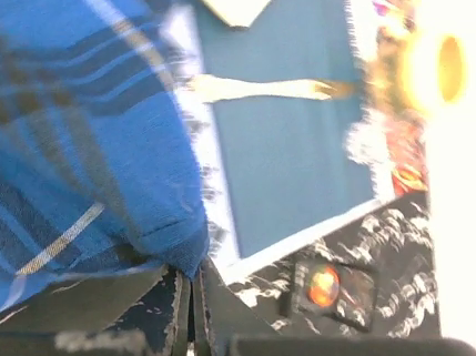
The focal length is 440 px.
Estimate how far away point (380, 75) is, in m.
0.493
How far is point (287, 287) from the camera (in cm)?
47.8
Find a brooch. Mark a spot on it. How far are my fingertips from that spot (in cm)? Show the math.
Where the fingertips would meet: pixel (190, 258), depth ≈ 14.9 cm
Brooch: pixel (322, 287), depth ≈ 48.9 cm
Forward = object depth − fingertip depth = 48.9 − 14.9 = 34.0 cm
Right of the fingertips ≈ 14.5 cm
Down from the fingertips ≈ 7.7 cm
Total distance = √(forward² + right² + down²) = √(34.0² + 14.5² + 7.7²) = 37.8 cm
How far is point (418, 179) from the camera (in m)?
0.594
